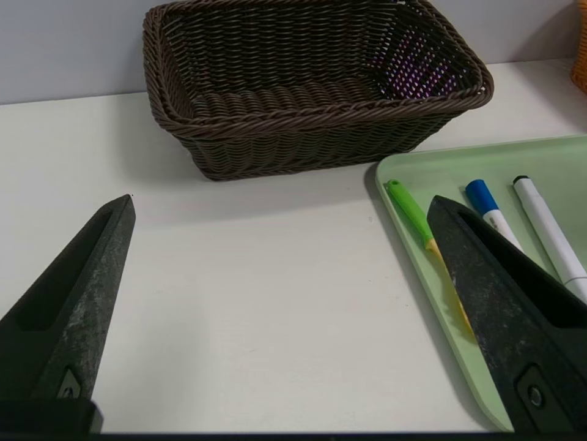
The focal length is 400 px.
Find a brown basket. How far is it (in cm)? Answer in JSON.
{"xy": [310, 86], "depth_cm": 47.9}
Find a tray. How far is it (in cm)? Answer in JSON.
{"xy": [445, 184], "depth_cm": 39.3}
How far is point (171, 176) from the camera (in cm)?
40.6
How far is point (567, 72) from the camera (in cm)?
52.1
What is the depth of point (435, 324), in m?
0.31
